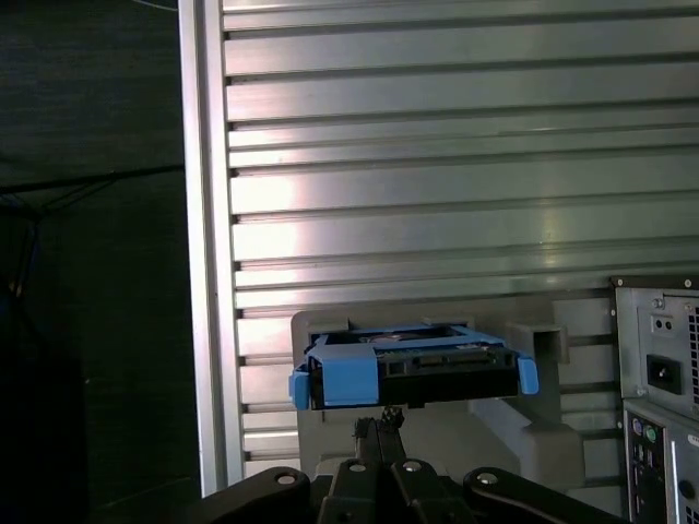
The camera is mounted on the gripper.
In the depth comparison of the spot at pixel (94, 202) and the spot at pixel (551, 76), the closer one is the spot at pixel (551, 76).
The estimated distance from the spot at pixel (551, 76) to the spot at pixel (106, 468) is one hundred thirty-two centimetres.
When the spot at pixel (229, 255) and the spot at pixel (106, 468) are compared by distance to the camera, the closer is the spot at pixel (229, 255).
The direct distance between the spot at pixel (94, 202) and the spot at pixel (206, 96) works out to ninety-eight centimetres.
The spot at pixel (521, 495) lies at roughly ten centimetres from the camera.
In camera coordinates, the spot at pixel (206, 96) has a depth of thirty-seven centimetres.
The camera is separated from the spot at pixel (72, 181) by ninety-eight centimetres.
